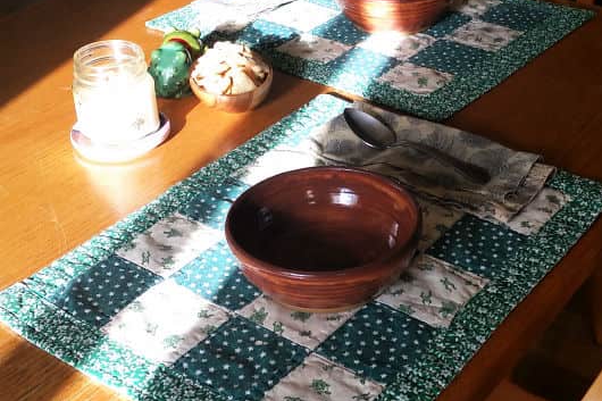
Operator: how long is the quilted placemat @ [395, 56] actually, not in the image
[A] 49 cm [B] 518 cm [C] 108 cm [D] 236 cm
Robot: A
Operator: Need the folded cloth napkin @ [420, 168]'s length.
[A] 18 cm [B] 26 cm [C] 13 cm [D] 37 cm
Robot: B
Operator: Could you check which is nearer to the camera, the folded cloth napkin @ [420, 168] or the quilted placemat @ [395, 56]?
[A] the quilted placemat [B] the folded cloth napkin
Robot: B
